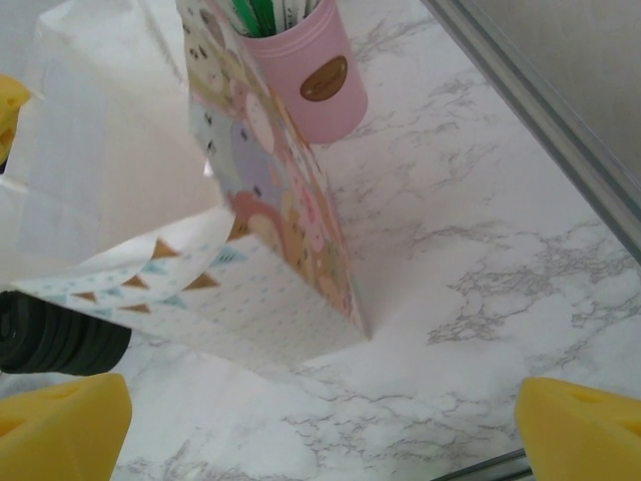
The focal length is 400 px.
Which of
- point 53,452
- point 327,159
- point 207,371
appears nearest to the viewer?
point 53,452

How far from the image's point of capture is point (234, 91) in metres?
0.204

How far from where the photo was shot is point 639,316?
1.014ft

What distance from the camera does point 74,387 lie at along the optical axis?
8.3 cm

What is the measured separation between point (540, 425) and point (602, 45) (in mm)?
400

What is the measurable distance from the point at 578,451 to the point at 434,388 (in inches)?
11.13

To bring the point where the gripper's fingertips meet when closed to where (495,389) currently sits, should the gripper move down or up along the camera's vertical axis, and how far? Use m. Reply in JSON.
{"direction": "down", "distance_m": 0.084}

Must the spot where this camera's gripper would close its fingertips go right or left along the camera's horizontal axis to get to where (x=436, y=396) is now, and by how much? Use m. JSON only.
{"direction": "right", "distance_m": 0.098}

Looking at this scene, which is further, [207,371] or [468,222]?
[207,371]

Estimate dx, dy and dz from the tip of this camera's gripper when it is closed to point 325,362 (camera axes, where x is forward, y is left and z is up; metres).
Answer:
(0.284, -0.004, -0.077)

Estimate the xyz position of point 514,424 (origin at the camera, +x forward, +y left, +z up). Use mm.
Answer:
(308, -153, -142)

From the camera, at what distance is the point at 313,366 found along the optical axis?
379 mm

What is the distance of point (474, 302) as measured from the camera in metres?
0.355

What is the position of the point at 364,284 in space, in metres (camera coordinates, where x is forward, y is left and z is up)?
(0.396, -0.044, -0.040)

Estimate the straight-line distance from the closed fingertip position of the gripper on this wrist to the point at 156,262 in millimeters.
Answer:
99

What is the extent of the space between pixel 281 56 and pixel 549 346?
0.347 meters

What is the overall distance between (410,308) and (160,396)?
281mm

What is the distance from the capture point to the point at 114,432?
0.089 meters

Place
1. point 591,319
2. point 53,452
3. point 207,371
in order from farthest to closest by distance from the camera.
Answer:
point 207,371
point 591,319
point 53,452

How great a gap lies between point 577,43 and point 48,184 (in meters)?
0.460

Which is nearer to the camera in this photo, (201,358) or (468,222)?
(468,222)

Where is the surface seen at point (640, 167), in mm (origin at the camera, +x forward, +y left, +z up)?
(357, -292, 69)

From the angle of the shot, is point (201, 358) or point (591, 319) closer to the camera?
point (591, 319)

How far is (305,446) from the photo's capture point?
0.353 meters

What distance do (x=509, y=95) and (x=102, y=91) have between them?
398mm

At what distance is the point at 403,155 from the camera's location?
44.1 centimetres

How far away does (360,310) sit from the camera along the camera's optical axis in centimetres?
37.0
